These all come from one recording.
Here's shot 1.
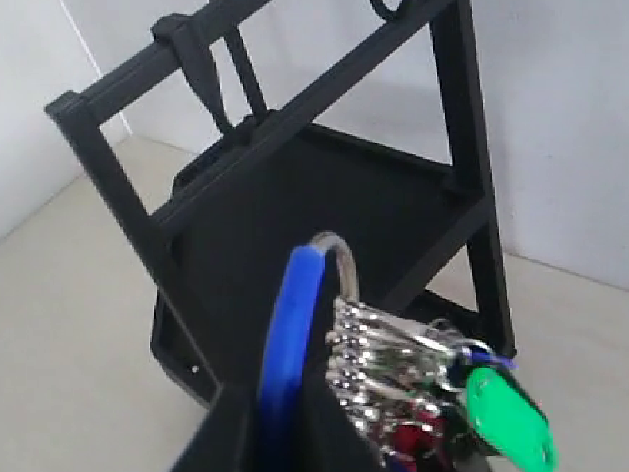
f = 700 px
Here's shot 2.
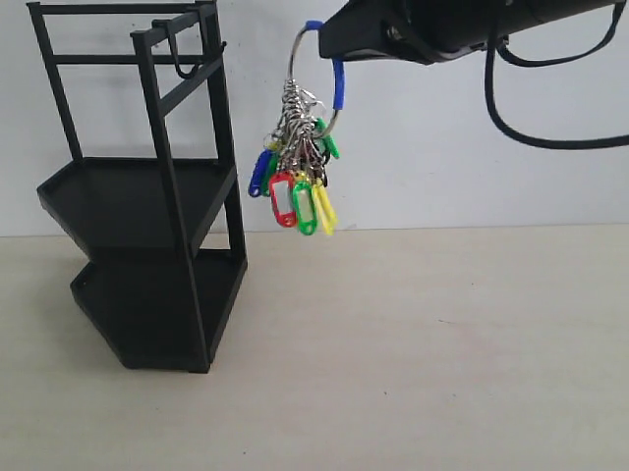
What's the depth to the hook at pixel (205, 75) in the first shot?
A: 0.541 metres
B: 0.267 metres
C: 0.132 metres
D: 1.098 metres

B

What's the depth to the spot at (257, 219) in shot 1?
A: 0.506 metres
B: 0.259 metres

A

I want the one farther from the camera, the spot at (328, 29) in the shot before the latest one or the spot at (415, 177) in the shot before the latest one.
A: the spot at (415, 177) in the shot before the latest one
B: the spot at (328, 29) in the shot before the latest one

B

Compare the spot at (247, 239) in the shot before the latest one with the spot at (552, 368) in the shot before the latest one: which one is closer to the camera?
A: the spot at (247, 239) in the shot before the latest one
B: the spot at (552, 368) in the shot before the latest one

A

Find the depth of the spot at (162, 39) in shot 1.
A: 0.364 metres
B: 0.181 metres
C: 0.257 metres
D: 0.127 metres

C

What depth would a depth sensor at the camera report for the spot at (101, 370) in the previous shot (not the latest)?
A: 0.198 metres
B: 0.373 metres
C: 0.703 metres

C

